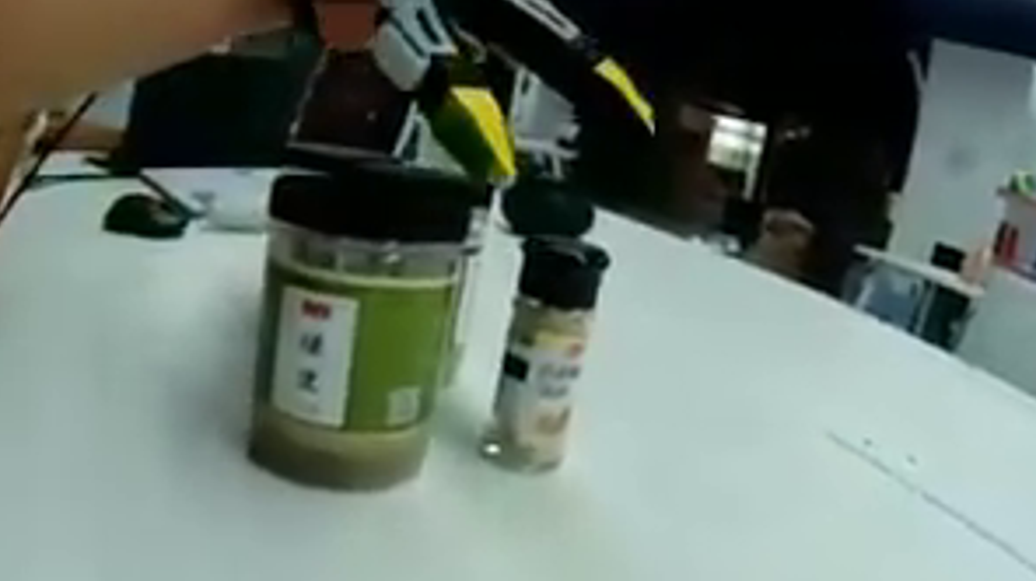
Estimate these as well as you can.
If the green jar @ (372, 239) stays put and the small spice bottle @ (551, 327) is nudged so they touch, which way is the small spice bottle @ (551, 327) nudged, right or left, as the camera sees it?
Left.
A curtain drawn sideways across the camera's view hides the small spice bottle @ (551, 327) sooner than the green jar. Was it drawn from the right or left?
Right.
